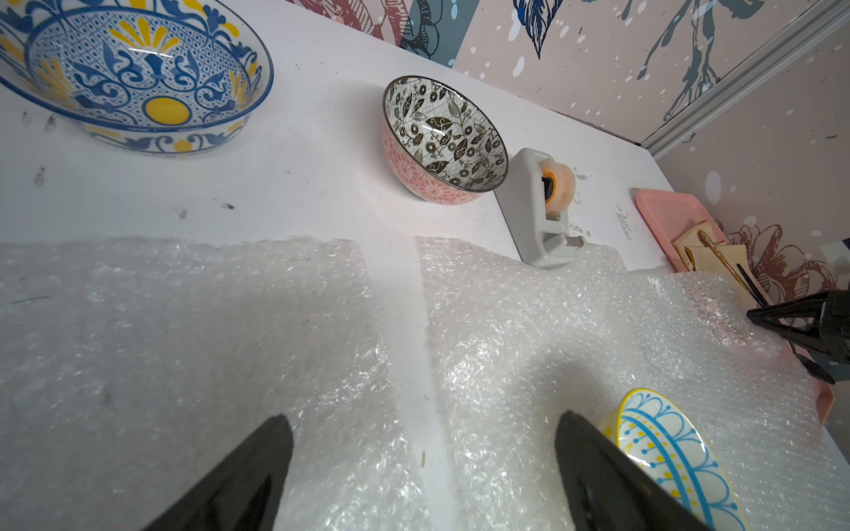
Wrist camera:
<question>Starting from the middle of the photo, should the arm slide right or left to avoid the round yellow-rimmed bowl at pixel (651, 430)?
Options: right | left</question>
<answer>left</answer>
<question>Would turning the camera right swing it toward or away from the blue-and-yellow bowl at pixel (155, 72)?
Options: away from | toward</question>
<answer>away from</answer>
